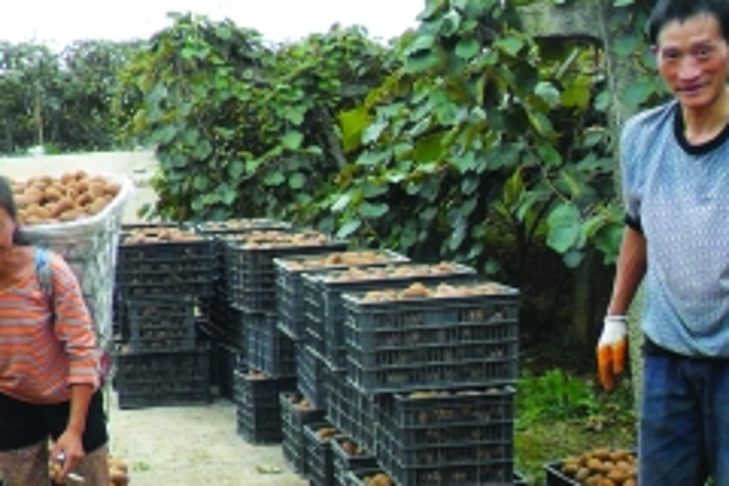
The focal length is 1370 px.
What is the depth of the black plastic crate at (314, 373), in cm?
733.2
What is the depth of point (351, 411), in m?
6.551
